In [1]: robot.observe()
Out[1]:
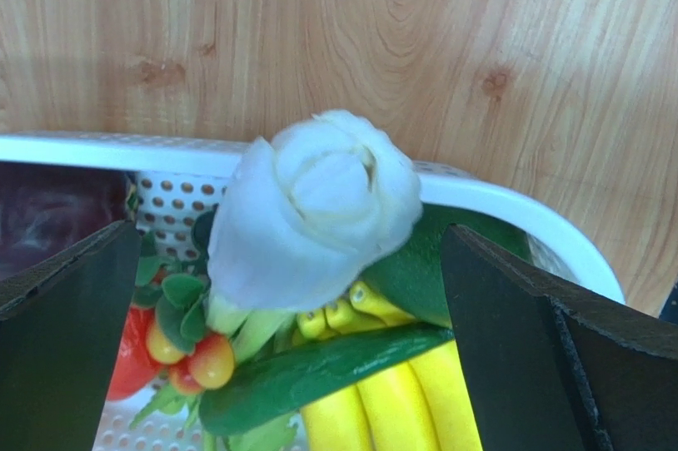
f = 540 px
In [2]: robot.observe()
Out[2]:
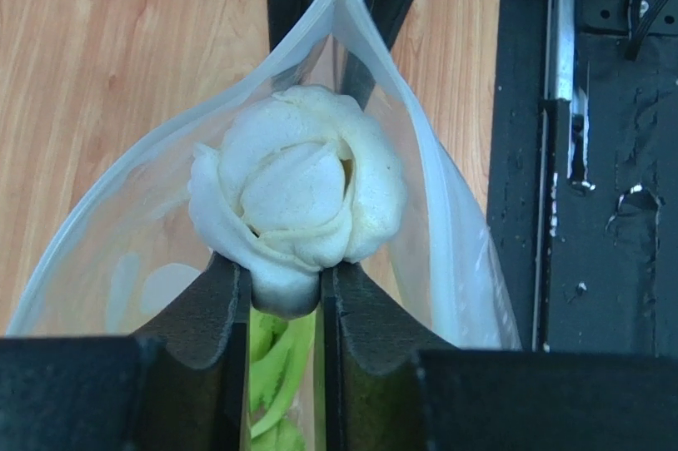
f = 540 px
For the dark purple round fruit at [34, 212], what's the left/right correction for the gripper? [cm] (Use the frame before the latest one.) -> Left by 11.7 centimetres.
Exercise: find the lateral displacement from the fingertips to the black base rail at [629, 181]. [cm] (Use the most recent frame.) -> Right by 21.1 centimetres.
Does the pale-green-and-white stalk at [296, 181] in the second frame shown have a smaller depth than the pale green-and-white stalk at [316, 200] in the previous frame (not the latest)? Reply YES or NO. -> YES.
